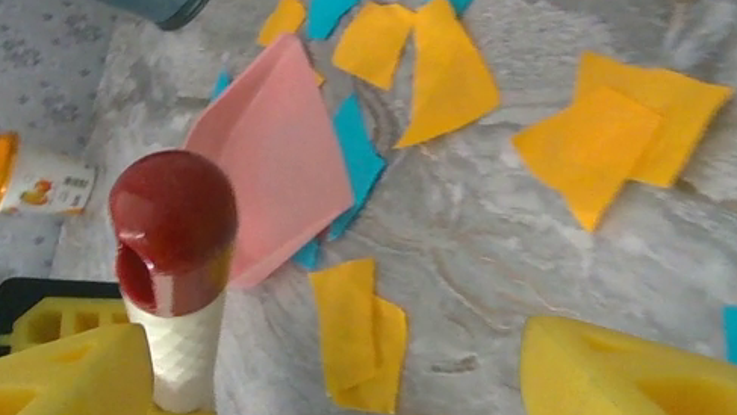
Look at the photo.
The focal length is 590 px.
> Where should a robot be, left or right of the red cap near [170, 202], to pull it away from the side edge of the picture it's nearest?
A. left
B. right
B
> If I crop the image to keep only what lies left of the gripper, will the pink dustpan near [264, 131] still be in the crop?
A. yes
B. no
A
